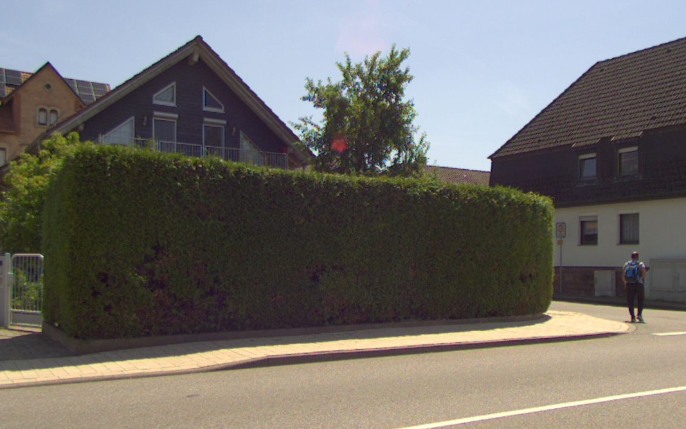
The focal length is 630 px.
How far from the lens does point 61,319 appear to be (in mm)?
8767

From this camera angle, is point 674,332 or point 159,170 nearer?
point 159,170

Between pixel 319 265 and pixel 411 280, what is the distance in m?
2.04

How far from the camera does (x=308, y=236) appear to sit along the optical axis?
10579 millimetres

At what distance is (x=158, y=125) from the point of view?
23.3 m

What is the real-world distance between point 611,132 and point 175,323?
2348 cm

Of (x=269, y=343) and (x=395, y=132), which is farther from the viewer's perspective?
(x=395, y=132)

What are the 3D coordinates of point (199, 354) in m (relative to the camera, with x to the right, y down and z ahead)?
(-1.93, 1.79, 8.32)

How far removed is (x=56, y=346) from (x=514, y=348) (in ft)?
22.4

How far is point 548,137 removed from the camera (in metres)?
30.8

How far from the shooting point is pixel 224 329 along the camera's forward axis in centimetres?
977

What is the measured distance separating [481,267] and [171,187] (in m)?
6.64

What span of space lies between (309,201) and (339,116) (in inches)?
410

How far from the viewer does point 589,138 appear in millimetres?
28413

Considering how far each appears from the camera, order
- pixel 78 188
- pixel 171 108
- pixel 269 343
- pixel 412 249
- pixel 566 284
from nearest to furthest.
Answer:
pixel 78 188 → pixel 269 343 → pixel 412 249 → pixel 171 108 → pixel 566 284

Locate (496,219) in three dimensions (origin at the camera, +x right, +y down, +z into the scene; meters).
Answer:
(3.16, 0.12, 13.29)

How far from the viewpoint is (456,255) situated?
41.2ft

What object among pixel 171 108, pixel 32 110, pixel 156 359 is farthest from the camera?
pixel 32 110

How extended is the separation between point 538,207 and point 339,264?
6.21 metres

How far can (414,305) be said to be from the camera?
11.9 m

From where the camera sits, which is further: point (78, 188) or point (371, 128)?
point (371, 128)

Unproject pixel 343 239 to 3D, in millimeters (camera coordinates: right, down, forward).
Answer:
(2, 426, 10995)

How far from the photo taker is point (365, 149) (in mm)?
20206
